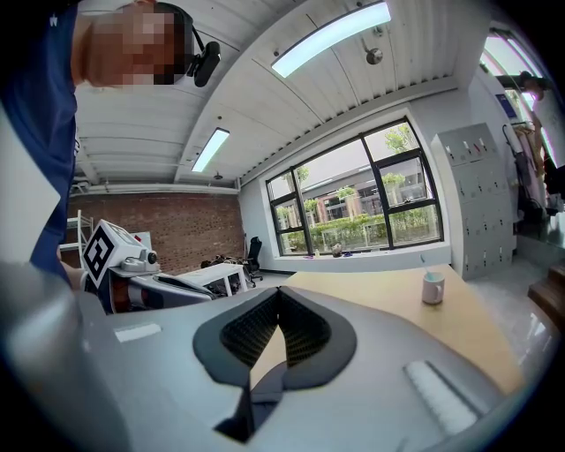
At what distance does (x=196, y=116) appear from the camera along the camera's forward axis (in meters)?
1.30

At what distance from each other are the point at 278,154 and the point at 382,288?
9.429ft

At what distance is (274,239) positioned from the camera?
11.085 ft

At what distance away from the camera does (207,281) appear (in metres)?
1.23

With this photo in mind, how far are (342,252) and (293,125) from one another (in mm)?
2500

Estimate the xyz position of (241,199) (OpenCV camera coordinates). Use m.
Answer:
(-1.231, -0.662, 3.863)

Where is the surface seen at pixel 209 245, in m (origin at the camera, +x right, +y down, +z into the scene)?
(-1.839, 0.633, 3.076)

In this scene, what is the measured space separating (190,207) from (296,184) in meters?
2.62

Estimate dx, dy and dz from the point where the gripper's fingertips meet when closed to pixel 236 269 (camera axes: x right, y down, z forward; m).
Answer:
(-0.556, 0.544, 1.405)

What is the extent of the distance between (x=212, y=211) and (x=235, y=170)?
1233mm

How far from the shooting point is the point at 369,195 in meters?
2.06

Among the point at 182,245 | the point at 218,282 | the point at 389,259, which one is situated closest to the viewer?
the point at 389,259

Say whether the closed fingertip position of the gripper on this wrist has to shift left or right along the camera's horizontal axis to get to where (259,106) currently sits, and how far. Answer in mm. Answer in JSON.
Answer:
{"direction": "left", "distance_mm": 296}

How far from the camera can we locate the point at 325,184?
2584 millimetres

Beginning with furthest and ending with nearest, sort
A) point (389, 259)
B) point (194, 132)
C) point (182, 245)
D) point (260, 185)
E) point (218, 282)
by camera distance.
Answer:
point (260, 185)
point (182, 245)
point (218, 282)
point (389, 259)
point (194, 132)

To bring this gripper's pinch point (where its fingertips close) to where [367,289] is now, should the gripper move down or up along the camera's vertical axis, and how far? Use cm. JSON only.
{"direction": "down", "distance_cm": 27.5}

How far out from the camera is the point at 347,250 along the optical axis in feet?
7.92

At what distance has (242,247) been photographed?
3.79 metres

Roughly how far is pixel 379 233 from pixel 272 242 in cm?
235.5

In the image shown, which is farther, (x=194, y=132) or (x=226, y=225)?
(x=226, y=225)

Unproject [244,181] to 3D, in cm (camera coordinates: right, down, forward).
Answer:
(-107.5, -111.8, 356.8)

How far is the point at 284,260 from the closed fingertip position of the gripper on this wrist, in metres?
3.04

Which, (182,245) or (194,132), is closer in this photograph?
(194,132)

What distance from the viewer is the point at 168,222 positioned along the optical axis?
2.42m

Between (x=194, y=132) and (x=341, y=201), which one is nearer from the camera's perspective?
(x=194, y=132)

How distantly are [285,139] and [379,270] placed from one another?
2.89 metres

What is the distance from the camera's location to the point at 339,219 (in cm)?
247.6
